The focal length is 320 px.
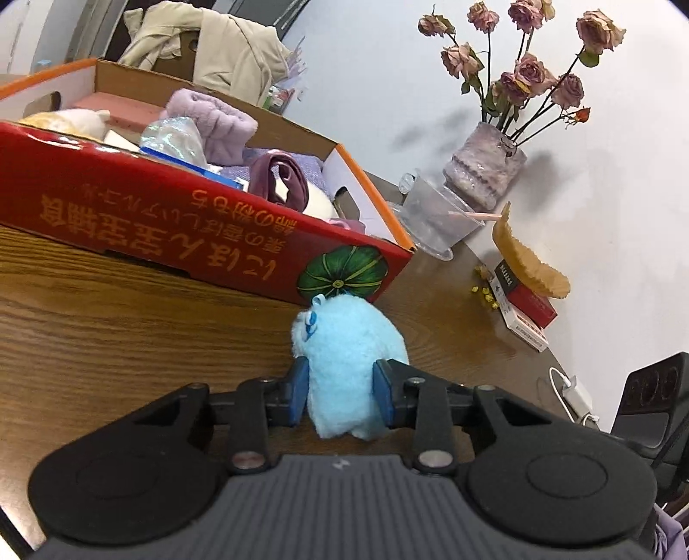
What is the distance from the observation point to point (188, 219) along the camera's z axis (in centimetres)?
15.3

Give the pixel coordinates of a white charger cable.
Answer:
[569,384]

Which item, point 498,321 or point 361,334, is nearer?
point 361,334

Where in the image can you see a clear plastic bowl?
(435, 216)

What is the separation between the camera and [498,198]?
0.597m

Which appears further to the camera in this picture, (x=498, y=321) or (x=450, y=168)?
(x=450, y=168)

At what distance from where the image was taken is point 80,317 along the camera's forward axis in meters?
0.122

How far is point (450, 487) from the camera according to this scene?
1.95 inches

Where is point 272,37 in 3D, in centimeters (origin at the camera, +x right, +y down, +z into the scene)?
(-21.7, -77.8, 76.1)

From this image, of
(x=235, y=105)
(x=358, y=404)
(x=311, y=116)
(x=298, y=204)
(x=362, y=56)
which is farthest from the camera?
(x=311, y=116)

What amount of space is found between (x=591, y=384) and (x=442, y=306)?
0.368 meters

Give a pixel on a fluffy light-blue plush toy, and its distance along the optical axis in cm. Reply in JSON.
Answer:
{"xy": [349, 340], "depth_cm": 14.9}

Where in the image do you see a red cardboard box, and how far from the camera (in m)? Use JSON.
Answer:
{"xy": [172, 241], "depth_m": 0.161}

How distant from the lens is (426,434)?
0.229 ft

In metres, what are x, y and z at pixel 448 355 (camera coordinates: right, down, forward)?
(0.100, 0.064, 0.287)

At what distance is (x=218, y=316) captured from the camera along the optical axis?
0.585ft

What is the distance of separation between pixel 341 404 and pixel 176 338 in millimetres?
91

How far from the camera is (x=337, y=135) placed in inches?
47.36

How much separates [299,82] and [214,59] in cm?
106.5

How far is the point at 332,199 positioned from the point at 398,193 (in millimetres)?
371

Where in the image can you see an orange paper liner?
[526,263]

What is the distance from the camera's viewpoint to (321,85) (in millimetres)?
1404
